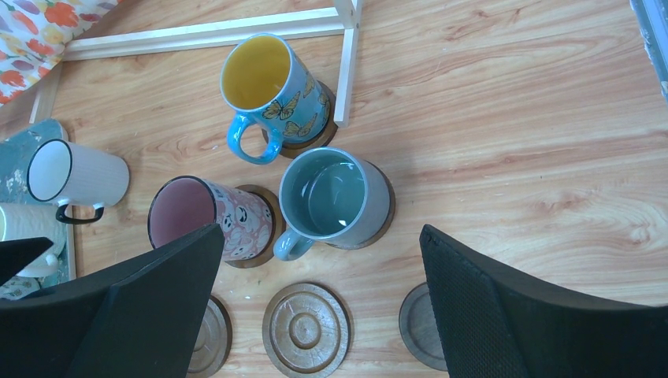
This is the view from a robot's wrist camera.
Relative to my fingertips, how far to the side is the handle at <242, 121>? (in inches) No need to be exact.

left: 3

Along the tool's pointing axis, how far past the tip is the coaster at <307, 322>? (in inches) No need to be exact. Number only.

2

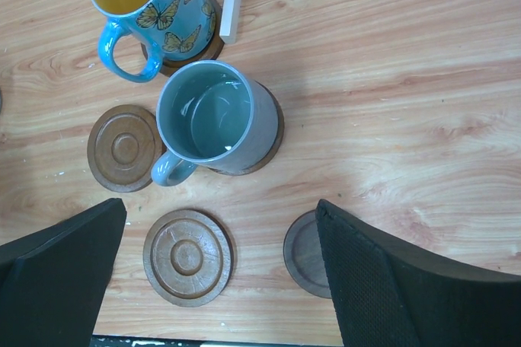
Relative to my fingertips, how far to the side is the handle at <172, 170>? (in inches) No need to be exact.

left: 2

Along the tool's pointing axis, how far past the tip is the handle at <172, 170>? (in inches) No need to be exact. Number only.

4

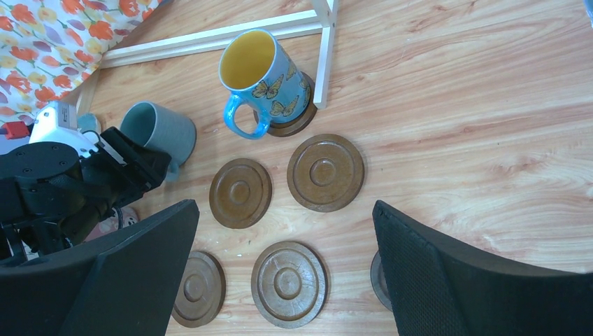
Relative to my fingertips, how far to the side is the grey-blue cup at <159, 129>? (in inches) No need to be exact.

left: 8

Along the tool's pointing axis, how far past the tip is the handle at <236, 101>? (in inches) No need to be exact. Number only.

9

